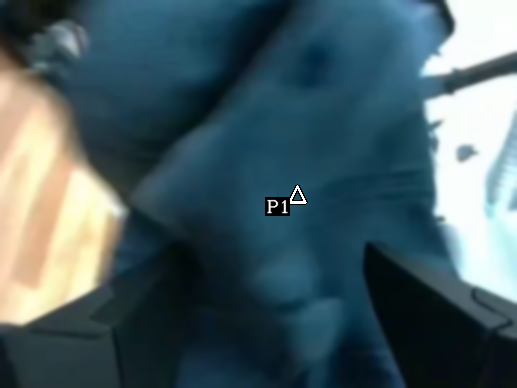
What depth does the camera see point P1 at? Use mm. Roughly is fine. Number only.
99

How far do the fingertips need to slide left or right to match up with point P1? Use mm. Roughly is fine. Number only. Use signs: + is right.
2

